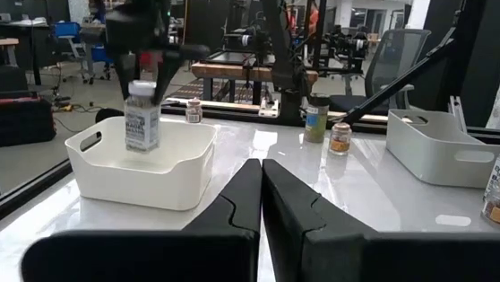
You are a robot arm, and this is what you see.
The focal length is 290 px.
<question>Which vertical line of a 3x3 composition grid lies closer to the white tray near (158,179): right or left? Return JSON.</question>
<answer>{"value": "left"}</answer>
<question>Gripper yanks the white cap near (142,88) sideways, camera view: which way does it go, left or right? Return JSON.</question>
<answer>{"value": "right"}</answer>
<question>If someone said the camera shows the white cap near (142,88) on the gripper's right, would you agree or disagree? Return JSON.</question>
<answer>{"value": "disagree"}</answer>
